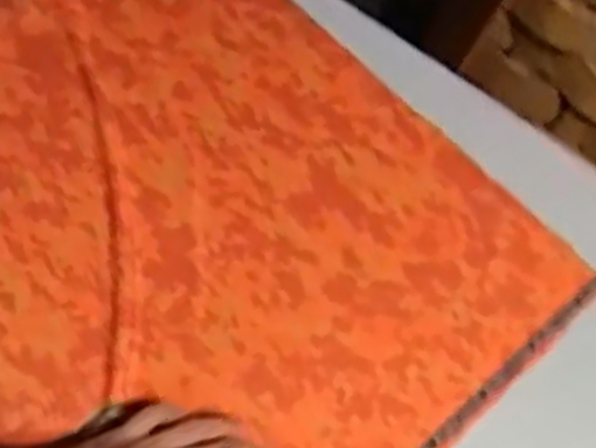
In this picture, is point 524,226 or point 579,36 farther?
point 579,36

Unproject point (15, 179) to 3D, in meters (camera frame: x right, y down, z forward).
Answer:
(-0.228, -0.038, 0.695)

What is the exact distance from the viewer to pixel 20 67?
73.2 centimetres

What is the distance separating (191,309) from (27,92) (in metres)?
0.232

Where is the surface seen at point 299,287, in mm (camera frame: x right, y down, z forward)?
(0, 48, 685)

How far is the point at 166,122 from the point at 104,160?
0.061 meters

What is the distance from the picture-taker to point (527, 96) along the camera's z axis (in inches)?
40.63

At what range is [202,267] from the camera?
674 millimetres

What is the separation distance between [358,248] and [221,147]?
5.35 inches

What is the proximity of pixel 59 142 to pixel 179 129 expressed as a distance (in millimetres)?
99

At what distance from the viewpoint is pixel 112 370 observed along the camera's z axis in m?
0.621

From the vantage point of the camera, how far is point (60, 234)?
0.675m

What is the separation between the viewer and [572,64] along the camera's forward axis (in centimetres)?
97.6

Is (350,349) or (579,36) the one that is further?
(579,36)

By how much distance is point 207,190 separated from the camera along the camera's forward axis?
2.321 feet

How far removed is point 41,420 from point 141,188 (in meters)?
0.200

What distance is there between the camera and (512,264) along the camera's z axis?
714 mm

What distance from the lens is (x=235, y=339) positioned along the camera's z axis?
0.669m

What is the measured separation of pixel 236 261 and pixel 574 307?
0.825 feet

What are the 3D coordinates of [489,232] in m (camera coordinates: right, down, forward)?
(0.142, 0.008, 0.723)
